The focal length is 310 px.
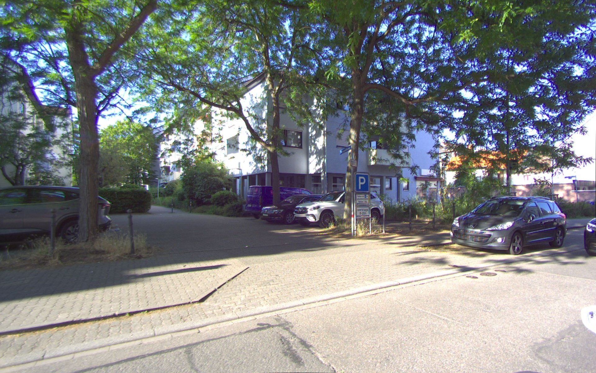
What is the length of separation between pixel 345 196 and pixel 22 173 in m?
27.9

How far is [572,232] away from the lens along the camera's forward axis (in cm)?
1189

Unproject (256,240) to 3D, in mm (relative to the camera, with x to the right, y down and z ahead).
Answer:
(-1345, 1524, 9431)

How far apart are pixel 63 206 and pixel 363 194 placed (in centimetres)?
903

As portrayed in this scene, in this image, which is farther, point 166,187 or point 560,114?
point 166,187

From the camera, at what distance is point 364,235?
34.3ft

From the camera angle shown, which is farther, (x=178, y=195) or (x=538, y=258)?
(x=178, y=195)

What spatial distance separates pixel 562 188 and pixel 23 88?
140 ft

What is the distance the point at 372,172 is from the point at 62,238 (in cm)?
2123

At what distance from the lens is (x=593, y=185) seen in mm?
33377

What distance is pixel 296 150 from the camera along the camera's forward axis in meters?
23.5

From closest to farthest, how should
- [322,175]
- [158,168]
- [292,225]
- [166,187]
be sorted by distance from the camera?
[292,225], [322,175], [166,187], [158,168]

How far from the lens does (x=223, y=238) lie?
31.9ft

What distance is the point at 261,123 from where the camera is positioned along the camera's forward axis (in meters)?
22.4

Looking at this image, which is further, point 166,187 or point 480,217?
point 166,187

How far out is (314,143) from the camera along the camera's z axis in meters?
23.0

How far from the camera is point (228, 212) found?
68.6 ft

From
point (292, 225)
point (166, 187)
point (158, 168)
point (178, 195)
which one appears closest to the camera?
point (292, 225)

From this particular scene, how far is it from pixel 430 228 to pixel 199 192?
22.5 m

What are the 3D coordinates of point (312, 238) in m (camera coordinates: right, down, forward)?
(0.39, 1.53, 9.77)

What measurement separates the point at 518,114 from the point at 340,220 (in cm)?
717

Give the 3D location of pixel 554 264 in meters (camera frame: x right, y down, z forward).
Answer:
(5.55, 1.58, 6.68)

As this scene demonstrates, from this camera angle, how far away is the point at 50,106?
13.8 meters
